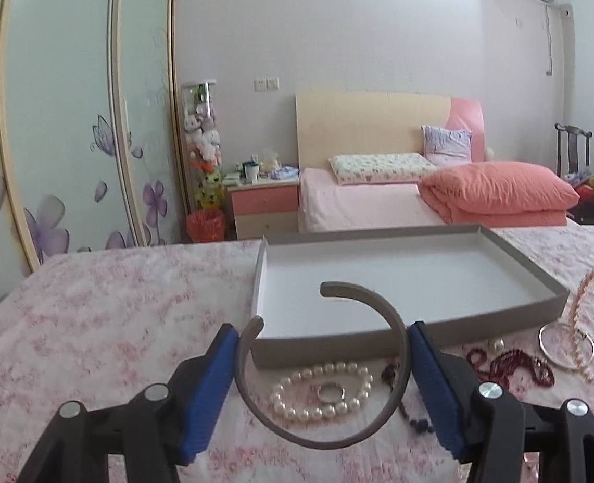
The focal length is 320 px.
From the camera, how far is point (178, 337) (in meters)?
0.294

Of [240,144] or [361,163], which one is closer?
[361,163]

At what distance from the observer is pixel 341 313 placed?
31.4cm

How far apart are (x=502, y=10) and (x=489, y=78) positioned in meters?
0.711

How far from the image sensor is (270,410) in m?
0.213

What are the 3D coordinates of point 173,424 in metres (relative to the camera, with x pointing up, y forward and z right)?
(-0.046, 0.068, -0.032)

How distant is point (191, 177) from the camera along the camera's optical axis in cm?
213.1

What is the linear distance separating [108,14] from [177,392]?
1.766m

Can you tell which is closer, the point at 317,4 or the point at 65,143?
the point at 65,143

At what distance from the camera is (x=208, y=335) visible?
0.297 metres

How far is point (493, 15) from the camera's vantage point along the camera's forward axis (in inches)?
71.00

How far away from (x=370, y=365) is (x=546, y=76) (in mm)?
3269

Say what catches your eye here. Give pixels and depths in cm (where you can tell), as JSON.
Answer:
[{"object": "small silver ring", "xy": [332, 392]}, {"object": "tray", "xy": [508, 314], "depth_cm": 23.9}]

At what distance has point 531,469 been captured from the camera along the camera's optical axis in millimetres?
124

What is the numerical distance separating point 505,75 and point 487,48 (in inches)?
11.49

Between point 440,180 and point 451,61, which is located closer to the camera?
point 440,180

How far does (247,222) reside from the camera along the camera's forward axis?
2105 mm

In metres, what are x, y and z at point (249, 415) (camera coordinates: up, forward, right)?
(-0.127, 0.209, -0.037)
